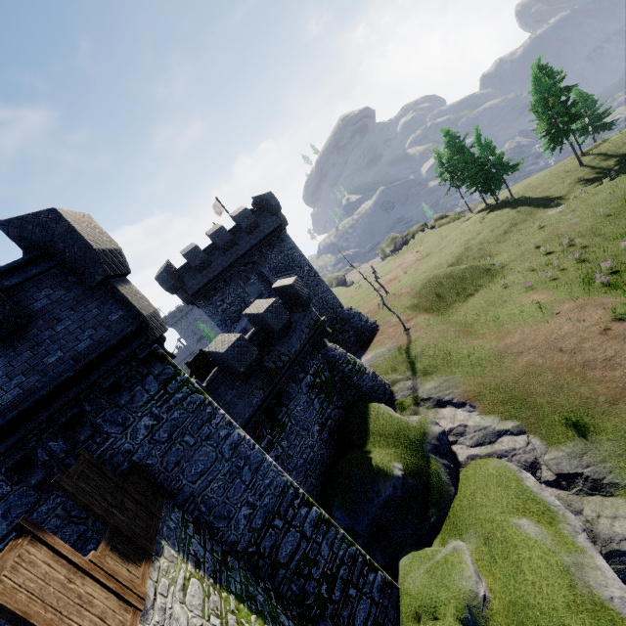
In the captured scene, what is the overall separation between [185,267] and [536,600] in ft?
83.1

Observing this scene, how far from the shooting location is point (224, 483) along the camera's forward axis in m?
8.51

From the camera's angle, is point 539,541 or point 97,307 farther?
point 539,541

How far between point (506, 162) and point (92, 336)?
49.9 m

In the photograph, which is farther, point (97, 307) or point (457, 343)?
point (457, 343)

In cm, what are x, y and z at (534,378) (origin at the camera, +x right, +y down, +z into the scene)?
(1073, 315, 1516)

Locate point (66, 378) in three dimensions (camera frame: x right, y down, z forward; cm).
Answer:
(-521, 137, 661)

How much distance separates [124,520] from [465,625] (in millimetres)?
9292

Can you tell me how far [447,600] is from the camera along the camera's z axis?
914cm

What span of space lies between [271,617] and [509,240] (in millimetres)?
35087

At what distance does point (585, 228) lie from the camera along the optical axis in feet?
81.7

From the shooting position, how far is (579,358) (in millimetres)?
14383

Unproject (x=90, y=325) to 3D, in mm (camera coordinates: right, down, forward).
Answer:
(-5132, 282, 7219)

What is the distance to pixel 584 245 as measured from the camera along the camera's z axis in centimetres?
2333

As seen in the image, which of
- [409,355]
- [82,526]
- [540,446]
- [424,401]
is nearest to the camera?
[82,526]

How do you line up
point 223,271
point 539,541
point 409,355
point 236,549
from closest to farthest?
point 236,549, point 539,541, point 409,355, point 223,271

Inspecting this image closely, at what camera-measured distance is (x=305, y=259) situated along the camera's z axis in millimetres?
28344

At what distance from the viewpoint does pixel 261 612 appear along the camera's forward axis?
718 centimetres

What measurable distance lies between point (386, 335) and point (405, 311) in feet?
11.2

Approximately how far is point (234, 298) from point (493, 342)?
1931 cm

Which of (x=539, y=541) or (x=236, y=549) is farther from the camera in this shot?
(x=539, y=541)

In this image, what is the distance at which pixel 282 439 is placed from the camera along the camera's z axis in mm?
15875

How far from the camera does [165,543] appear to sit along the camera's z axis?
20.6ft
